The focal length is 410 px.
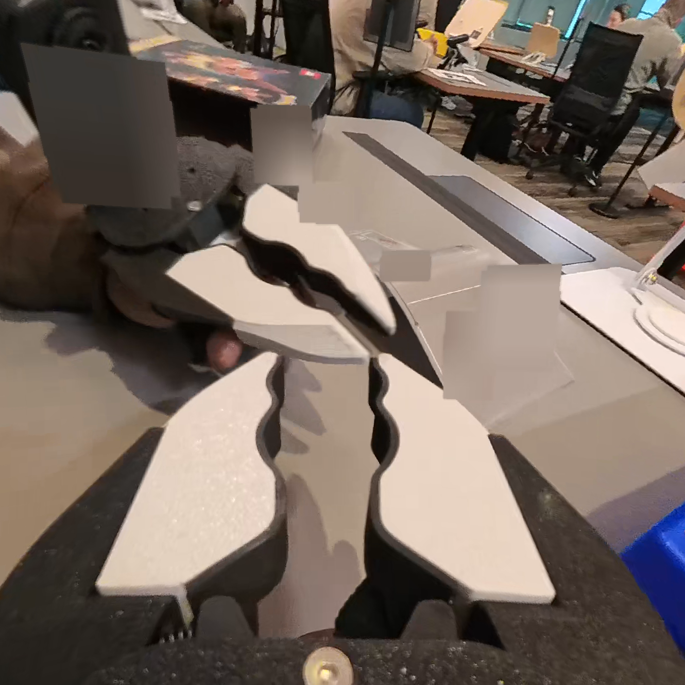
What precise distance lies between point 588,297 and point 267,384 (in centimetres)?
43.2

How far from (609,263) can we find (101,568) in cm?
60.7

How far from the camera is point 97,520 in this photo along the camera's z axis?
68 millimetres

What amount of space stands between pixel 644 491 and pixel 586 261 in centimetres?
34.0

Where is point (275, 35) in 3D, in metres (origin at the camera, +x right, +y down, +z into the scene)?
(-0.672, -2.955, 4.407)

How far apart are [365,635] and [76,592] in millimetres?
146

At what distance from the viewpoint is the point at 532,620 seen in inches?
2.24

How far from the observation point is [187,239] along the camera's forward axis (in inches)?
7.52

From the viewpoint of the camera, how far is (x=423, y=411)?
0.332 ft

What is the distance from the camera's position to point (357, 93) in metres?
2.272

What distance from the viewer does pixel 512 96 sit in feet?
7.677

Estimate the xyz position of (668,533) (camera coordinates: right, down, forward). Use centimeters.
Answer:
(13.8, 8.2, 17.3)

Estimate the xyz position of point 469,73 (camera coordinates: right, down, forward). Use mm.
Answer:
(713, -1500, 2576)

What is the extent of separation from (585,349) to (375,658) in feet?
1.261

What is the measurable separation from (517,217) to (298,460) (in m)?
0.506

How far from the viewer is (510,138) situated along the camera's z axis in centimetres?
405.5

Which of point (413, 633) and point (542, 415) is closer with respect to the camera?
point (413, 633)

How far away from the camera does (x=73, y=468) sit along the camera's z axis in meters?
0.195

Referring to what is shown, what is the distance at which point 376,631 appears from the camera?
164 mm
